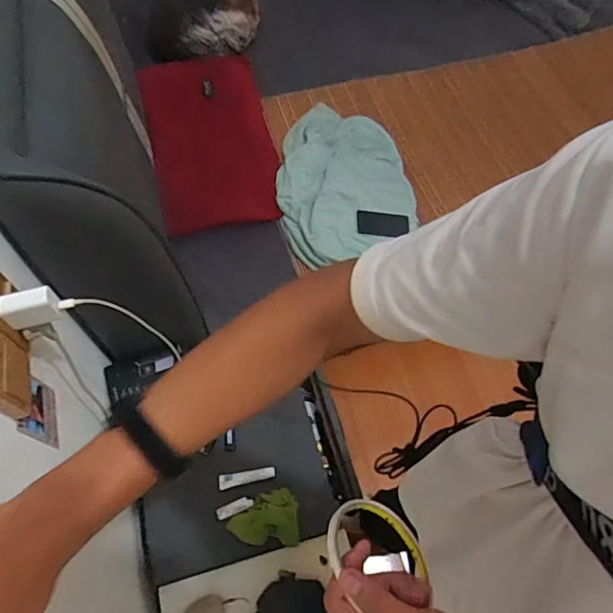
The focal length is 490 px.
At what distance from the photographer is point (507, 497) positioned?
436mm

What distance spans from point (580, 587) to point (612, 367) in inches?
6.97

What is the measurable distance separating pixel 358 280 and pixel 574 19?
2.552 m

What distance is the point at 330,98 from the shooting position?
68.94 inches

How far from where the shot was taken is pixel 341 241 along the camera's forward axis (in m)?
1.382

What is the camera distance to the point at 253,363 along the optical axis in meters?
0.366

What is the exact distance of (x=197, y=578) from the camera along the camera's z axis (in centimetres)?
98.7

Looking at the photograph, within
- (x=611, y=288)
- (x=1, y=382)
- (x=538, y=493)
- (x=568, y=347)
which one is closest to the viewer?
(x=611, y=288)

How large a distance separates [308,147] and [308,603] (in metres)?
1.275

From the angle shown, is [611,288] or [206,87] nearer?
[611,288]

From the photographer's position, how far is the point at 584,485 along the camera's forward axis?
0.276 metres

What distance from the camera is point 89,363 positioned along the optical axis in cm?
110.2

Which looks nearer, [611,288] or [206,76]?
[611,288]

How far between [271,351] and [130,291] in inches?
28.09

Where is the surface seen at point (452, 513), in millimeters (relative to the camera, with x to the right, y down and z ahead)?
(153, 217, 509)

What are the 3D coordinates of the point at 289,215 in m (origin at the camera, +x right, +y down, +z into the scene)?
(-0.052, -0.273, 1.464)

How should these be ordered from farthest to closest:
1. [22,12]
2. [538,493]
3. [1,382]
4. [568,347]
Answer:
[22,12] > [1,382] > [538,493] > [568,347]

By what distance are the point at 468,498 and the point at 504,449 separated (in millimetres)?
61

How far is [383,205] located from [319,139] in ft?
1.205

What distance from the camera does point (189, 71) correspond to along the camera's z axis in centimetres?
163.5

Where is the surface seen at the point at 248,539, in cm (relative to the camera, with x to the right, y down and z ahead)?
(-12.1, 48.6, 101.4)

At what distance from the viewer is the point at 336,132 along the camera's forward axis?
1.624m

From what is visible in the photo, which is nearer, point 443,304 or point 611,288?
point 611,288
